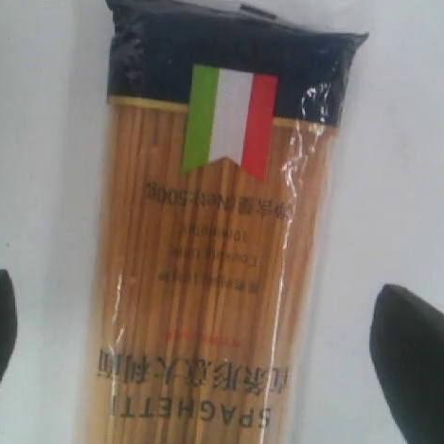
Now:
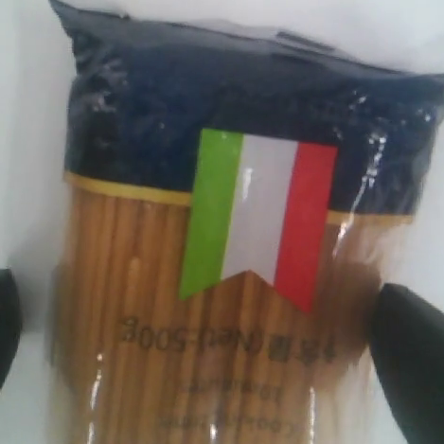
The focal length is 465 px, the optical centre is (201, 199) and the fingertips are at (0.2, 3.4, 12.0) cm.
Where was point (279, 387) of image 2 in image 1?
[246, 232]
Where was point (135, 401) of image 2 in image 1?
[155, 237]
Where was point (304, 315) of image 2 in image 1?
[261, 183]
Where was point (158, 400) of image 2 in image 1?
[169, 237]
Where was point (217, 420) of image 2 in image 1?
[207, 255]
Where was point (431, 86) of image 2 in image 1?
[338, 39]
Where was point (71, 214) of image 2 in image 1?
[112, 121]
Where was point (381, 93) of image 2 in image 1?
[305, 42]
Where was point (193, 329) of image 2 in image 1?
[190, 191]
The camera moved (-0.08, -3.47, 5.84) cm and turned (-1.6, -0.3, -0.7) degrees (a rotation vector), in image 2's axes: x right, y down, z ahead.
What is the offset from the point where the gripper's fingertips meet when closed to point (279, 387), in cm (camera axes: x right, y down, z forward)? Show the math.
Match in image 1: (246, 232)
Lens distortion: small
With the camera's turn undone = (246, 232) rotated by (1.6, 0.3, 0.7) degrees = (248, 220)
Disparity in y = 220 − 387 = -167 px
Pixels from centre = 220 − 199 = 21 px
Depth = (focal length × move down − pixels from centre × move ahead) ÷ disparity = (465 × (-3.47) − 21 × 5.84) ÷ (-167) = (-1613.55 − 122.64) ÷ (-167) = -1736.19 ÷ (-167) = 10.4 cm
Right of the camera = (x − centre x) × depth ÷ focal length = (279 − 201) × 10.4 ÷ 465 = 1.7 cm
Down from the camera = (y − centre y) × depth ÷ focal length = (387 − 199) × 10.4 ÷ 465 = 4.2 cm
From the fingertips = (right, down, depth) − fingertips = (1.7, 4.2, 10.4) − (0.2, 3.4, 12.0) = (1.5, 0.8, -1.6) cm
Is that point where the fingertips would close? yes
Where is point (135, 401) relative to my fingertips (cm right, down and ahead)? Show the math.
Match in image 1: (155, 237)
Lens distortion: small
With the camera's turn undone = (155, 237) rotated by (1.6, 0.3, 0.7) degrees = (157, 223)
Disparity in y = 223 − 401 = -178 px
Pixels from centre = 223 − 199 = 24 px
Depth = (focal length × move down − pixels from centre × move ahead) ÷ disparity = (465 × (-3.47) − 24 × 5.84) ÷ (-178) = (-1613.55 − 140.16) ÷ (-178) = -1753.71 ÷ (-178) = 9.9 cm
Right of the camera = (x − centre x) × depth ÷ focal length = (135 − 201) × 9.9 ÷ 465 = -1.4 cm
Down from the camera = (y − centre y) × depth ÷ focal length = (401 − 199) × 9.9 ÷ 465 = 4.3 cm
From the fingertips = (right, down, depth) − fingertips = (-1.4, 4.3, 9.9) − (0.2, 3.4, 12.0) = (-1.6, 0.9, -2.1) cm
Is that point where the fingertips would close? yes
